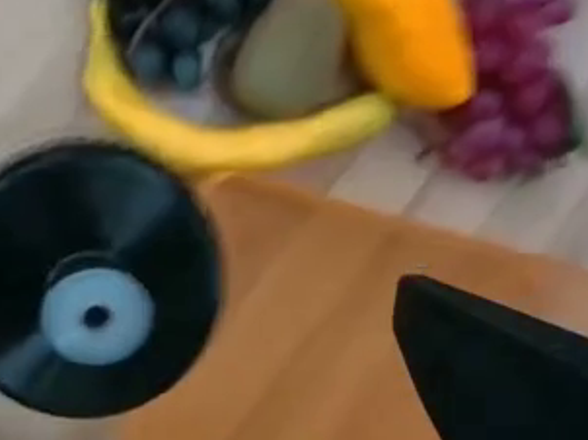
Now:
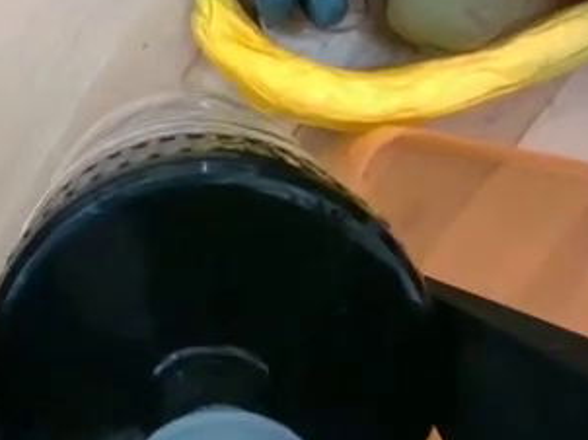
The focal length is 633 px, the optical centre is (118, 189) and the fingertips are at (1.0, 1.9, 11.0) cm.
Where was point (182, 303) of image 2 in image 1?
[74, 227]
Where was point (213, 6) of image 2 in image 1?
[100, 67]
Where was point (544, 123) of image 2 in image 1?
[344, 180]
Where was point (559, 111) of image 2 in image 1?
[355, 173]
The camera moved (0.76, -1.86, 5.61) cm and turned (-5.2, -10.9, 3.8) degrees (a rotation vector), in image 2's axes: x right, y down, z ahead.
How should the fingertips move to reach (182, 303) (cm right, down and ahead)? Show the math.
In image 1: (74, 227)
Lens distortion: small
Corrected for the turn = (74, 227) rotated by (5.2, 10.9, -3.8) degrees = (196, 168)
Shift in y = 168 − 303 = -135 px
Pixels from centre = 168 − 189 = -21 px
Depth = (focal length × move down − pixels from centre × move ahead) / shift = (633 × (-1.86) − (-21) × 5.61) / (-135) = (-1177.38 − (-117.81)) / (-135) = -1059.57 / (-135) = 7.8 cm
Right of the camera = (x − centre x) × depth / focal length = (182 − 118) × 7.8 / 633 = 0.8 cm
Down from the camera = (y − centre y) × depth / focal length = (303 − 189) × 7.8 / 633 = 1.4 cm
From the fingertips = (right, down, depth) − fingertips = (0.8, 1.4, 7.8) − (1.0, 1.9, 11.0) = (-0.2, -0.5, -3.2) cm
Is that point where the fingertips would close? maybe
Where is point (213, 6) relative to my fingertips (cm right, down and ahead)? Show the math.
In image 1: (100, 67)
Lens distortion: small
Corrected for the turn = (100, 67) rotated by (5.2, 10.9, -3.8) degrees = (212, 2)
Shift in y = 2 − 6 = -4 px, too small to triangulate
Depth by eye ≈ 25.7 cm
Right of the camera = (x − centre x) × depth / focal length = (213 − 118) × 25.7 / 633 = 3.9 cm
Down from the camera = (y − centre y) × depth / focal length = (6 − 189) × 25.7 / 633 = -7.4 cm
From the fingertips = (right, down, depth) − fingertips = (3.9, -7.4, 25.7) − (1.0, 1.9, 11.0) = (2.9, -9.3, 14.7) cm
Is that point where the fingertips would close? no
